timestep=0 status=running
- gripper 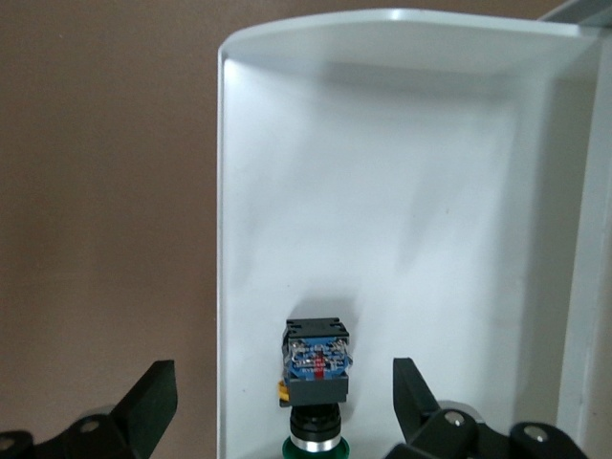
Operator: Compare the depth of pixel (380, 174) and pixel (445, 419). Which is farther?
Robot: pixel (380, 174)
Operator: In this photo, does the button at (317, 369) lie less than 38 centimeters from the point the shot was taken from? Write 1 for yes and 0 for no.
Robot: 1
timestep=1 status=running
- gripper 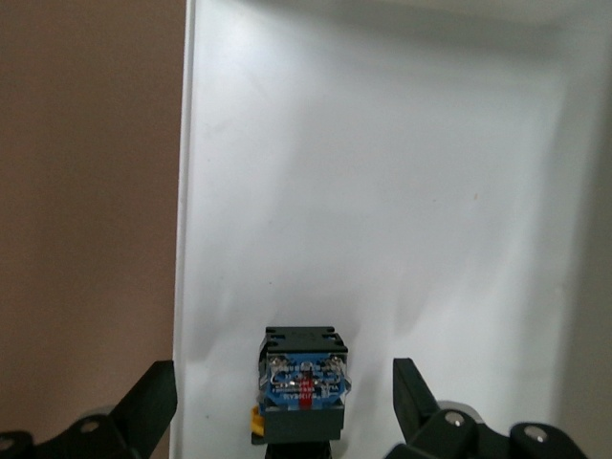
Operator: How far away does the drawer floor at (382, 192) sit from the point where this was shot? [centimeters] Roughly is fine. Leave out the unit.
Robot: 17
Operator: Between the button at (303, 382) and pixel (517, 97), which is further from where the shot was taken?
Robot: pixel (517, 97)
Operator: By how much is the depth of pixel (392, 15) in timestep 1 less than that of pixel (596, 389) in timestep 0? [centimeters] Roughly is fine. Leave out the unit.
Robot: 3
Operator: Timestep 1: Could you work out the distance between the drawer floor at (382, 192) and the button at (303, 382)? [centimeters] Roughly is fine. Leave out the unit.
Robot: 9
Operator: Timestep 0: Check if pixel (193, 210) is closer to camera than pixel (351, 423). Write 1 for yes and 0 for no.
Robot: 0
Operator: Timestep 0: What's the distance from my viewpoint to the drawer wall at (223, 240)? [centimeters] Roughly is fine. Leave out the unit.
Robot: 21
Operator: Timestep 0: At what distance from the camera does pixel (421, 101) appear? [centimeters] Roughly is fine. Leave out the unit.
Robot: 21
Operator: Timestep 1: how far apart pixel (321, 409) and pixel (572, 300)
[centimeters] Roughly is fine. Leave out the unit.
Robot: 14
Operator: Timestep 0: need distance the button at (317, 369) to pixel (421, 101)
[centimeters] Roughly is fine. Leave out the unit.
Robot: 16
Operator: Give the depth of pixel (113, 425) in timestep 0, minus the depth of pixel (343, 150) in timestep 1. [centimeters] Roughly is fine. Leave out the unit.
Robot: -6
